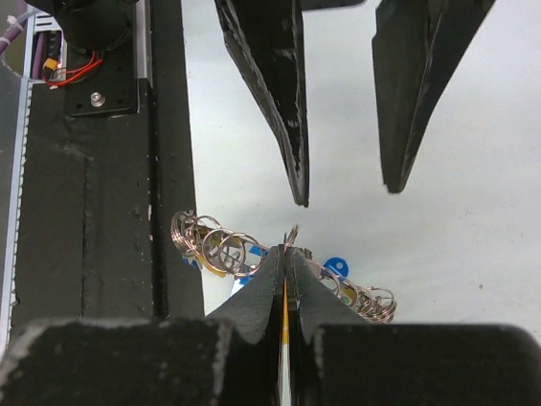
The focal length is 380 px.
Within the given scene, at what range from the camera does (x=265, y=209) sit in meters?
0.362

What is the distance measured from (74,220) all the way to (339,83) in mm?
302

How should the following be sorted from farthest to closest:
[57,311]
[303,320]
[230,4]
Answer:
[57,311] → [230,4] → [303,320]

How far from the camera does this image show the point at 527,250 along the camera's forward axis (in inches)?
13.32

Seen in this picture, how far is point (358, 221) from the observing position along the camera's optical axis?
35.3 centimetres

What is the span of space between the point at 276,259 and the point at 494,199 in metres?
0.319

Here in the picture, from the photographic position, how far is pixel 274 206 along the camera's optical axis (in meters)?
0.362

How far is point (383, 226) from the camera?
1.152 feet

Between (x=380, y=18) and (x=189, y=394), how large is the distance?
137 millimetres

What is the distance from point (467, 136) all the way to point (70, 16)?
0.405 metres

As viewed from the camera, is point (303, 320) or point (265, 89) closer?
point (303, 320)

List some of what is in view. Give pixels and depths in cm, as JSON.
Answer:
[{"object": "small screw", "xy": [96, 99], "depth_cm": 38.8}]

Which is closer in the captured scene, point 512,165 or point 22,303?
point 22,303

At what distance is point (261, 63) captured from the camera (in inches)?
4.51

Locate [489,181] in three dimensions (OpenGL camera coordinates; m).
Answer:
(0.220, 0.022, -0.364)

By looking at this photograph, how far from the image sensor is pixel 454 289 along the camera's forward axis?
0.328 meters

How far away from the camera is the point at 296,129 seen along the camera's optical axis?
129mm

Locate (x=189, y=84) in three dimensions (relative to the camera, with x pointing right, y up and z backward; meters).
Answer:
(-0.088, 0.129, -0.415)
